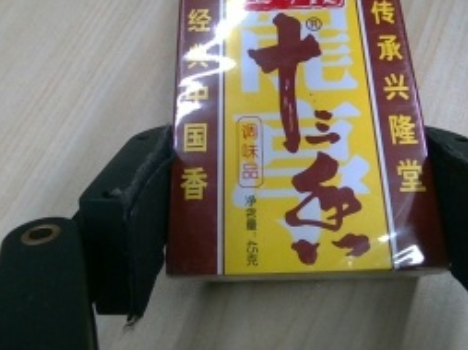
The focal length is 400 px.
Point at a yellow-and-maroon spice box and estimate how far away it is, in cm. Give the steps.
Pixel: (299, 93)
Edges: (175, 93), (417, 93)
Span in pixels = 417 − 175 = 242 px
Real span ≈ 5.1 cm
Distance = focal length × real span ÷ span in pixels = 400 × 5.1 ÷ 242 = 8.4 cm
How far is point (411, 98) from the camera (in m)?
0.08
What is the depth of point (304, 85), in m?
0.09
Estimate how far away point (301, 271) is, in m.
0.08
